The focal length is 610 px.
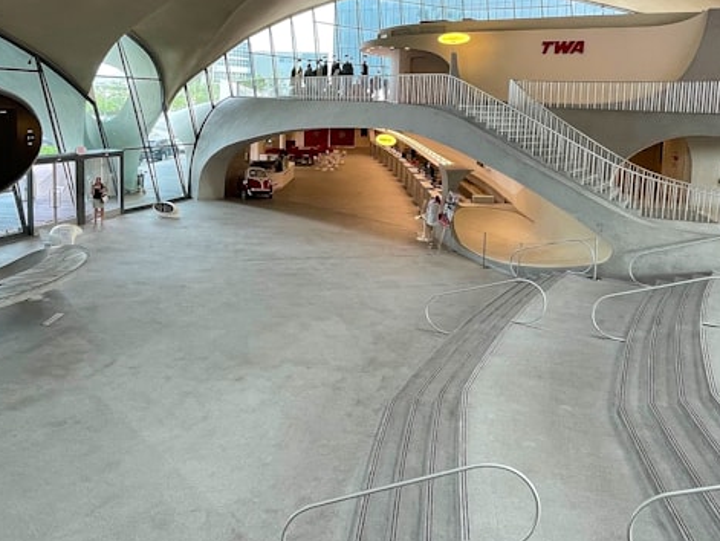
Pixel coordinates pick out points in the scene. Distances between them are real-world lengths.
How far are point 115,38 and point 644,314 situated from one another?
14343 millimetres

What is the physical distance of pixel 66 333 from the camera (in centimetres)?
872

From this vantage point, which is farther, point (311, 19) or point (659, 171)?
point (311, 19)

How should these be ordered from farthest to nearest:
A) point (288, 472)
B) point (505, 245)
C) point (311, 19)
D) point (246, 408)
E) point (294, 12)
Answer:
point (311, 19)
point (294, 12)
point (505, 245)
point (246, 408)
point (288, 472)

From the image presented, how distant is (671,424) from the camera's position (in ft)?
20.5

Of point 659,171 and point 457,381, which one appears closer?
point 457,381

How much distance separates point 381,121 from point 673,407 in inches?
419

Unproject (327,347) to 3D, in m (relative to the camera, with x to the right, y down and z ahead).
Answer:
(-0.44, 0.95, 8.42)

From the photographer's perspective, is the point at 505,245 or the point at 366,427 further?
the point at 505,245

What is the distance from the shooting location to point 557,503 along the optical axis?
5.14 meters

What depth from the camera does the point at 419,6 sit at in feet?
142

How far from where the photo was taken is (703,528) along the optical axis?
4.67m

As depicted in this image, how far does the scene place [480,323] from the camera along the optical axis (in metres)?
9.59

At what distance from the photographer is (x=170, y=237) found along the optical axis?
15.0 meters

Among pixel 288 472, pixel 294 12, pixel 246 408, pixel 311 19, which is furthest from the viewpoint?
pixel 311 19

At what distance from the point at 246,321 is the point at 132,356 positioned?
182 centimetres

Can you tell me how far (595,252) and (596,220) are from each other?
109 cm

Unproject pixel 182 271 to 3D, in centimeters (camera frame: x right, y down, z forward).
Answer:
(-348, -9, 1198)

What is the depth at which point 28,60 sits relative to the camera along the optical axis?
15798 millimetres

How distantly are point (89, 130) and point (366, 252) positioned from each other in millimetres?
10169

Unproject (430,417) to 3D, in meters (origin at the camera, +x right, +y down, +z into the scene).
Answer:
(0.72, 1.44, 6.59)

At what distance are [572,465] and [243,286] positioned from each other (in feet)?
22.1

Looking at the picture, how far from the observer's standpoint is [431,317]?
9.85 m
